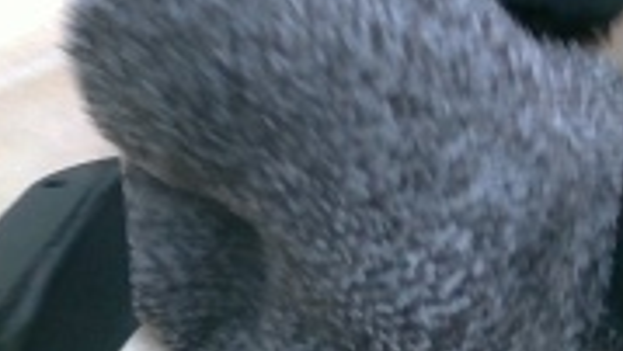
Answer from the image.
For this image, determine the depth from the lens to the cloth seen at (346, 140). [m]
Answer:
0.083 m or so.
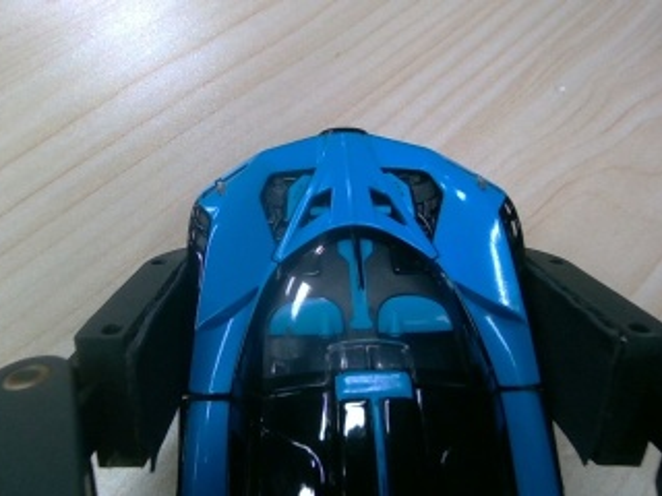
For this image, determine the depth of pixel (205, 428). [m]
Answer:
0.068 m or so.
